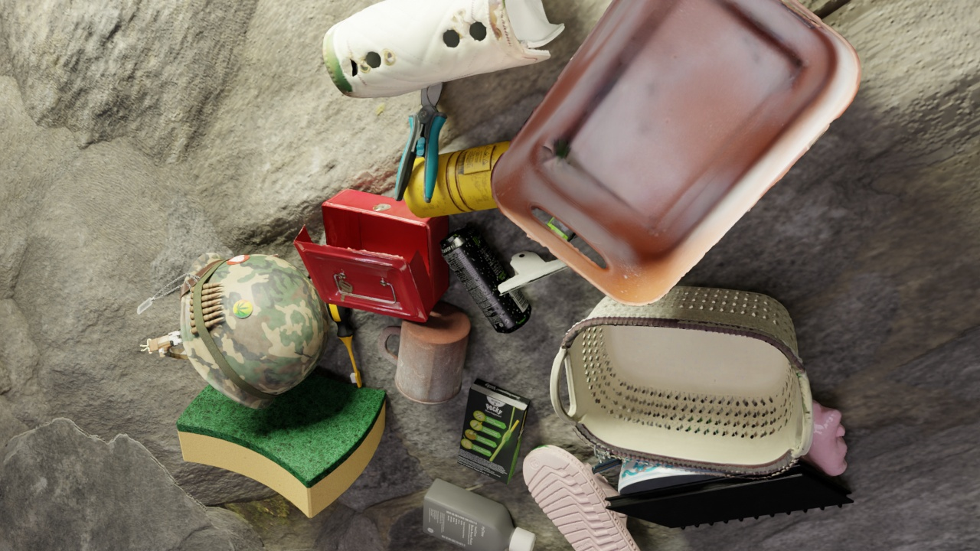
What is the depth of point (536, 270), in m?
0.796
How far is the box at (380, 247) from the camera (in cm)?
87.5
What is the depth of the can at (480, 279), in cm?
84.3
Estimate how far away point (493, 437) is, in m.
0.972
